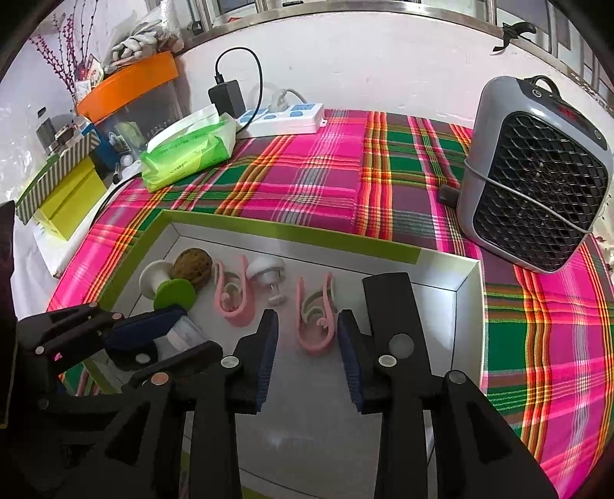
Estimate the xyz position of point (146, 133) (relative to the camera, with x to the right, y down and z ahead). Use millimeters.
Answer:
(-353, -276, 381)

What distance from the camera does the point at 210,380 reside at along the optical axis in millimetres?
66

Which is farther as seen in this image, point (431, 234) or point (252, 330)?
point (431, 234)

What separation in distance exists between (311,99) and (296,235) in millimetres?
377

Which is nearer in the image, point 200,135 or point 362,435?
point 362,435

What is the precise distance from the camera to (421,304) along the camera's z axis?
0.435 ft

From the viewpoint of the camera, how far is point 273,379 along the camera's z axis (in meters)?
0.121

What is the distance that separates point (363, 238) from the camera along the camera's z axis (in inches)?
5.00

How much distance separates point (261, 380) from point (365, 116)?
38.8cm

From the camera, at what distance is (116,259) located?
0.206 meters

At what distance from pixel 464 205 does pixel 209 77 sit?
555 millimetres

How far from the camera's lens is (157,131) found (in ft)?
1.327

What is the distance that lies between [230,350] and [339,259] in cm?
9.0

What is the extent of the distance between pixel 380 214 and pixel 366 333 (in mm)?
102

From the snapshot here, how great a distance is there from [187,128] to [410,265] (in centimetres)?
30.5

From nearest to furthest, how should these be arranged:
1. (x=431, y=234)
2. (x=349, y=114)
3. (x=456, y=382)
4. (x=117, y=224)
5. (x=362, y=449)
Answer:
1. (x=456, y=382)
2. (x=362, y=449)
3. (x=431, y=234)
4. (x=117, y=224)
5. (x=349, y=114)

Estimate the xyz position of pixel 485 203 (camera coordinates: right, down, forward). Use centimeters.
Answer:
(11.8, -3.6, 11.9)

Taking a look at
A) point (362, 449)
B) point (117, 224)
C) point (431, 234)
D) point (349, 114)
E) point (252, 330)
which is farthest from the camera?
point (349, 114)

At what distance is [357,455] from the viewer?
0.088m

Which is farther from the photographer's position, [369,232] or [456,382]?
[369,232]

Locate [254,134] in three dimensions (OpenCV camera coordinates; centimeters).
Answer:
(-7.7, -18.4, 31.6)

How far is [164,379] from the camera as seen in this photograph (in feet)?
0.205

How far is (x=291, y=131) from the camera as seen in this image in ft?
0.987
